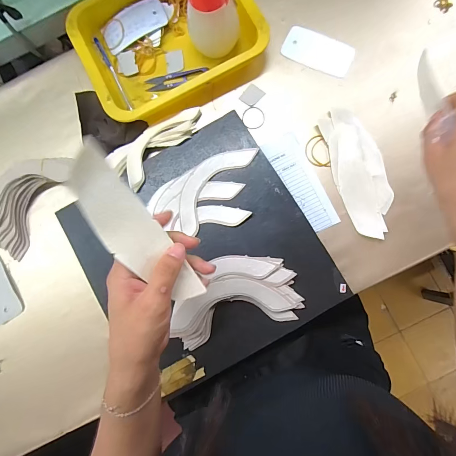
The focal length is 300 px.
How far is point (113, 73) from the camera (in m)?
0.455
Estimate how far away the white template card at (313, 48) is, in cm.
45.1
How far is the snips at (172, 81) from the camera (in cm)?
45.3
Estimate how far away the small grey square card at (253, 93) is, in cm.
44.5
